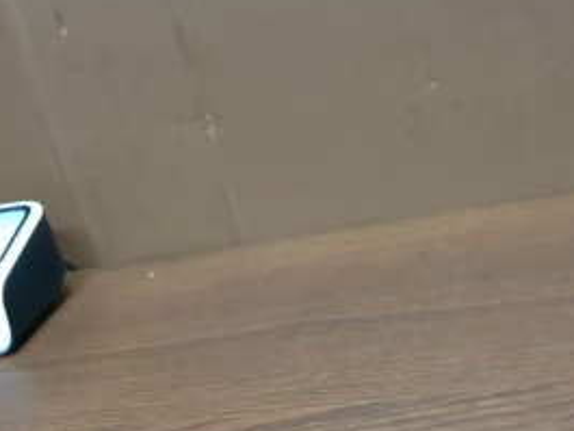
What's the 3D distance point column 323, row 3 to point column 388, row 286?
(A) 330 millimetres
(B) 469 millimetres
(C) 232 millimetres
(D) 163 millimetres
C
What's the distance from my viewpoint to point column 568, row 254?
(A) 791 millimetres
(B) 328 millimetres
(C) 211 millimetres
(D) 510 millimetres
D
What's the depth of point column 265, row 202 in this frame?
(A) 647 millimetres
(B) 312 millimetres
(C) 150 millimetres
A
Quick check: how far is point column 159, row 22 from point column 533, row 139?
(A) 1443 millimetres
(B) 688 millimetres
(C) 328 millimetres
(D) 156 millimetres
C
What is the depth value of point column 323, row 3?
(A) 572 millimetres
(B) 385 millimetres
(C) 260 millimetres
A
